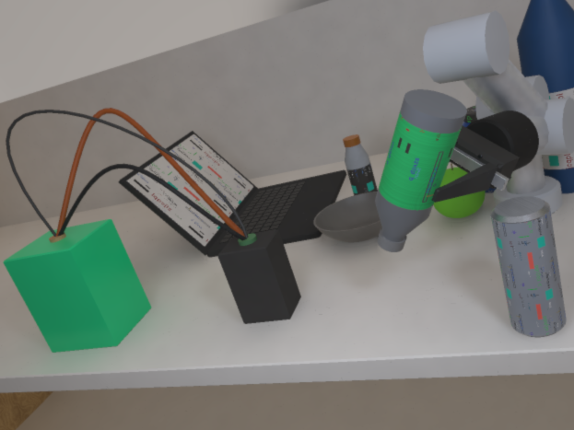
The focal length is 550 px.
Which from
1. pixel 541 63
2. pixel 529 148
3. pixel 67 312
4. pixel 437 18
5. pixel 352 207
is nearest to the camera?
pixel 529 148

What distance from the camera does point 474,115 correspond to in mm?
843

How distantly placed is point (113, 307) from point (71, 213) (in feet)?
0.482

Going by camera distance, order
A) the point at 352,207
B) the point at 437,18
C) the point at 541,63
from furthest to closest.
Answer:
the point at 437,18, the point at 352,207, the point at 541,63

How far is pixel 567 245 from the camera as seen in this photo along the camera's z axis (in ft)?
2.204

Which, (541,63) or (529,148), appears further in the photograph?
(541,63)

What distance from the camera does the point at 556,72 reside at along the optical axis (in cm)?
73.8

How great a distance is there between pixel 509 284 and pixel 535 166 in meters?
0.291

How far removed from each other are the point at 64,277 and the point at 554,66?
2.392 ft

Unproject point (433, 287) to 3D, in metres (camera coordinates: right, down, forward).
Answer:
(0.183, 0.091, 0.678)

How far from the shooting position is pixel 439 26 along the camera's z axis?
2.090 feet

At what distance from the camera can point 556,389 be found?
1.263 metres

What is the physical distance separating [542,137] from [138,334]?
610 mm

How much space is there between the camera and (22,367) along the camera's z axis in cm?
82.4

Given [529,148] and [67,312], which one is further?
[67,312]

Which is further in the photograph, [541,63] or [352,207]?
[352,207]

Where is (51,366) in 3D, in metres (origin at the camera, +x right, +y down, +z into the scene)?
(-0.336, 0.217, 0.799)

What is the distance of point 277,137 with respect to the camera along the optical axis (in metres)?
1.353

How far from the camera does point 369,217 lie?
93.1 centimetres

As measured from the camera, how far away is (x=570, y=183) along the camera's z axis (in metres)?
0.793

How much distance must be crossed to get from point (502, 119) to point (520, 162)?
0.177 ft

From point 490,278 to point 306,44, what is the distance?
30.15 inches

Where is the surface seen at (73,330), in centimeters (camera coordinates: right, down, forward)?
(-30.7, 16.6, 80.3)
